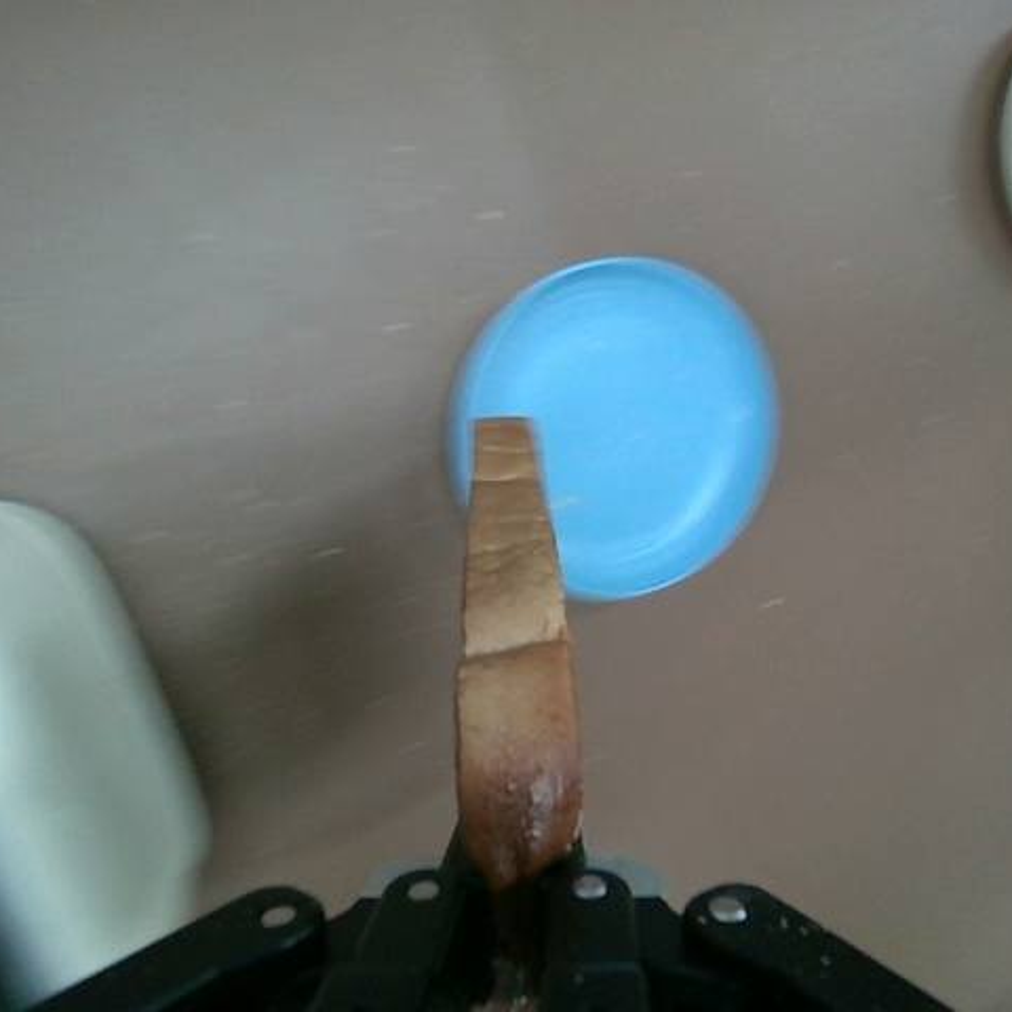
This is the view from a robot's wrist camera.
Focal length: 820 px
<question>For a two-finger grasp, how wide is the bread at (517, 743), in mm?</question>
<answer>17 millimetres</answer>
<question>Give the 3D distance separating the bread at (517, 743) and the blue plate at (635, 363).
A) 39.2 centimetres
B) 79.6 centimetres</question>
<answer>A</answer>
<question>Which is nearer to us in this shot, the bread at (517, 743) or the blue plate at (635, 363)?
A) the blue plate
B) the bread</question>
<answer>B</answer>
